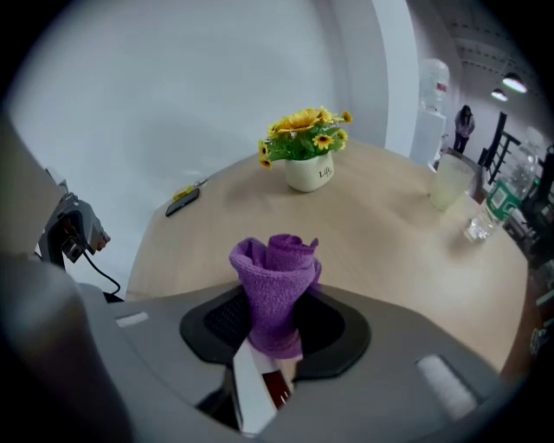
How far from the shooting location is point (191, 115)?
39.8 centimetres

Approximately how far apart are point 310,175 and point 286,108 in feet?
1.679

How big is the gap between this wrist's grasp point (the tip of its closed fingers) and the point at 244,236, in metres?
0.173

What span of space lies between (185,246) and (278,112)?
2.217 feet

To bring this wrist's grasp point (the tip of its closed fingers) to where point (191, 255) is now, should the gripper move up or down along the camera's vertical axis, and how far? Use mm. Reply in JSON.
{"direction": "down", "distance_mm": 34}

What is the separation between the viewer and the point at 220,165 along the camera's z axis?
582 mm

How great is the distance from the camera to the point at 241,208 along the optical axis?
1.103 feet

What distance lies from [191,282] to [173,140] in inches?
22.83

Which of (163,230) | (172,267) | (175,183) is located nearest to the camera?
(172,267)

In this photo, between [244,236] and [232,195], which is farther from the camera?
[232,195]

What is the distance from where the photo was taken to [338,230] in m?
0.216

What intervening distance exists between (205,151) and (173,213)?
307mm

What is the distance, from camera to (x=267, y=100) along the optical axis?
0.477 m

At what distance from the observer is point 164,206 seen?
541mm

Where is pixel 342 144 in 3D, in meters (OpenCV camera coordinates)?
(0.147, -0.171, 0.256)

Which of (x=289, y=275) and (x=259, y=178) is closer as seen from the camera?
(x=289, y=275)

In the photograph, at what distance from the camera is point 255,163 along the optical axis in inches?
20.37

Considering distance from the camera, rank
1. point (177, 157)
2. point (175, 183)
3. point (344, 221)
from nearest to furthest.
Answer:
point (344, 221) → point (177, 157) → point (175, 183)

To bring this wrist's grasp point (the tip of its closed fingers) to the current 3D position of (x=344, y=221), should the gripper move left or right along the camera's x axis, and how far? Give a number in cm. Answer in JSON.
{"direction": "right", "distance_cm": 12.8}

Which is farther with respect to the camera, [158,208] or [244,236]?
[158,208]

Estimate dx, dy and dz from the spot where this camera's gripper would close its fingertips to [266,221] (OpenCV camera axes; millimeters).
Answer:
(-18, -47, 171)

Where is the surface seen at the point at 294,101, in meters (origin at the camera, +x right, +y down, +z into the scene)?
(0.084, -0.583, 0.516)

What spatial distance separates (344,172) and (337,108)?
2.060ft

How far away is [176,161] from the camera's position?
48.0 centimetres

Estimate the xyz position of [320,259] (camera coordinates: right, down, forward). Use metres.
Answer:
(0.067, 0.062, 0.193)

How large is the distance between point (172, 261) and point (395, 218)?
0.506 metres

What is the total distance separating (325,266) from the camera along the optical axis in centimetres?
18.3
